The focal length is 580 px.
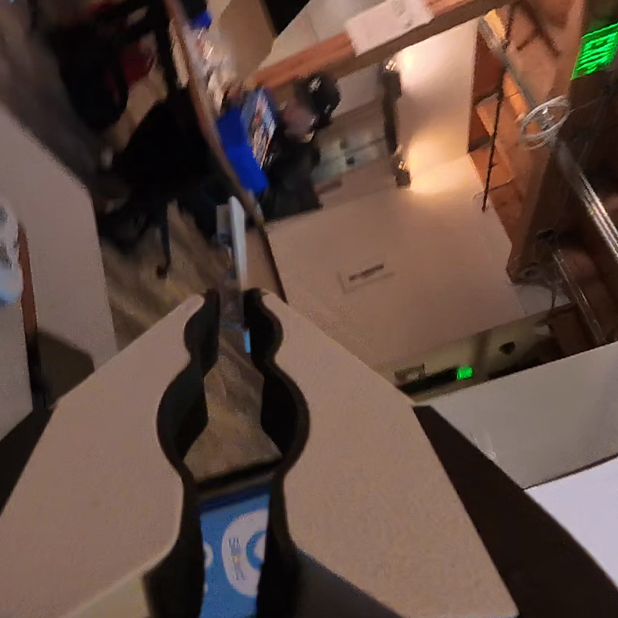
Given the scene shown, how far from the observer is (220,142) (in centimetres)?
229.8

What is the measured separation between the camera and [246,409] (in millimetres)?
4121

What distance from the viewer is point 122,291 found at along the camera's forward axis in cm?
261.8

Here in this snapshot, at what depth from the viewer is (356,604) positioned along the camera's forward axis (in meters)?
0.065

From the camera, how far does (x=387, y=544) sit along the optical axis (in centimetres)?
7.2

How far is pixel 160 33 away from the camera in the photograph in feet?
8.199

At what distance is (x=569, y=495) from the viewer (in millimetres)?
449

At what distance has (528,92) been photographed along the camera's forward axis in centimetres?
526.8
